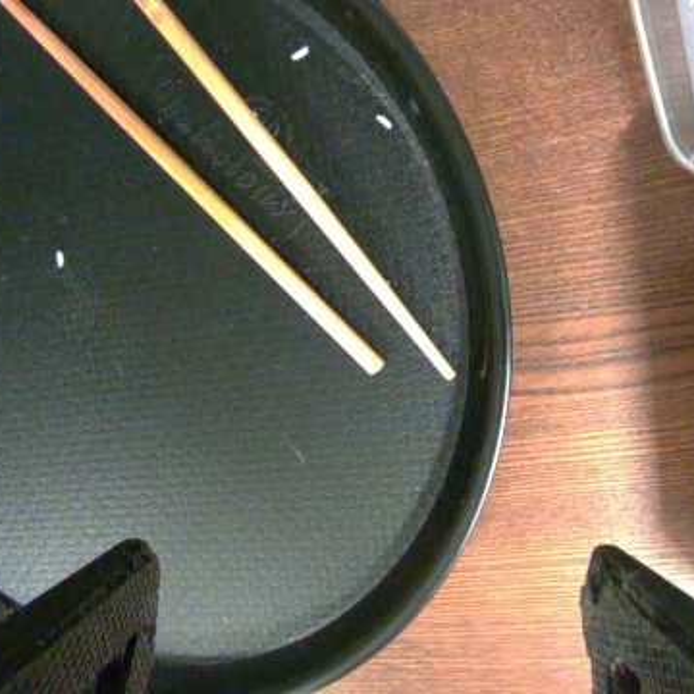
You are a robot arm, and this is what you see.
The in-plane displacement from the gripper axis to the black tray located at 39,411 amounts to 15.7 cm to the left and 8.0 cm down.
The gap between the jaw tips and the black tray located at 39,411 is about 25.5 cm.
